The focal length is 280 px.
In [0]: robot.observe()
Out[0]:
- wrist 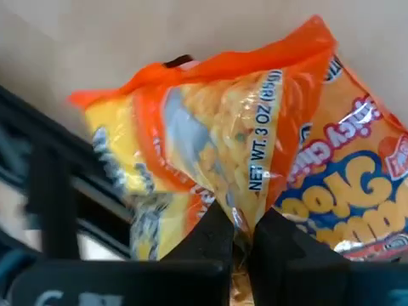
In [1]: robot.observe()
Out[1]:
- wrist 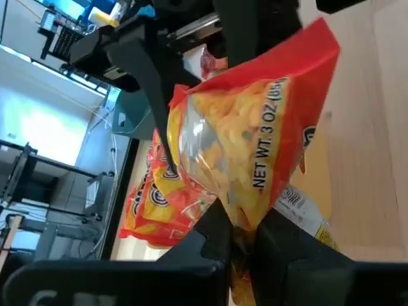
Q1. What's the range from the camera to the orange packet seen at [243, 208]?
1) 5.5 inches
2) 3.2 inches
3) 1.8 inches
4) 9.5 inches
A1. 2)

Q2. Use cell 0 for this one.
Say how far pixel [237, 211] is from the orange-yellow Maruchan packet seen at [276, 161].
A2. 0.7 inches

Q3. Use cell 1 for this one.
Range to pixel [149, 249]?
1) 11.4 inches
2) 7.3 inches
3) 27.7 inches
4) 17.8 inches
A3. 4)

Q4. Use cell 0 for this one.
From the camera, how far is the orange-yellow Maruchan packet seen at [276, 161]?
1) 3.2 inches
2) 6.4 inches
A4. 1)

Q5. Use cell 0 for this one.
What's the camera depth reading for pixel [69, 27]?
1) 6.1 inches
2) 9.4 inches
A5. 1)

